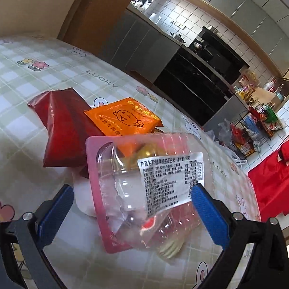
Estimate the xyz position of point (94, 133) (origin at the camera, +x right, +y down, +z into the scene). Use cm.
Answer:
(-5.4, -1.2, 15.2)

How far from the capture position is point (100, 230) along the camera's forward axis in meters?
0.12

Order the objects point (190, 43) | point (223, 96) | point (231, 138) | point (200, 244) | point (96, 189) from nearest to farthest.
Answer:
point (96, 189) < point (200, 244) < point (231, 138) < point (223, 96) < point (190, 43)

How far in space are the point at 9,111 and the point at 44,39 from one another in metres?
0.42

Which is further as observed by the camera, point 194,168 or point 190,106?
point 190,106

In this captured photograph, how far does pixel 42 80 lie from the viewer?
21.0cm

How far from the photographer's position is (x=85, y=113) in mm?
163

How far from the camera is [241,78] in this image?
1.76m

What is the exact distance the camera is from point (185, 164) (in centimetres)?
13.7

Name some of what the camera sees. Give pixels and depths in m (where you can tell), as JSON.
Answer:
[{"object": "orange packet", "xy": [125, 117], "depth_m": 0.192}, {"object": "clear plastic tray", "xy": [144, 182]}]

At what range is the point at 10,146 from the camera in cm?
11.6

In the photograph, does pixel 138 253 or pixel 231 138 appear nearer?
pixel 138 253

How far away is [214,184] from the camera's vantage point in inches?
12.58

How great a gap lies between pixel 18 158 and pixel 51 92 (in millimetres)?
88

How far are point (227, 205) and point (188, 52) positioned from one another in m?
1.84

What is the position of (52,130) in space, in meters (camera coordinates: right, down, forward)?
(-0.089, -0.014, 0.122)

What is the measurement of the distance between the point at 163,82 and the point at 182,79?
266 millimetres

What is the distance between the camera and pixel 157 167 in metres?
0.12
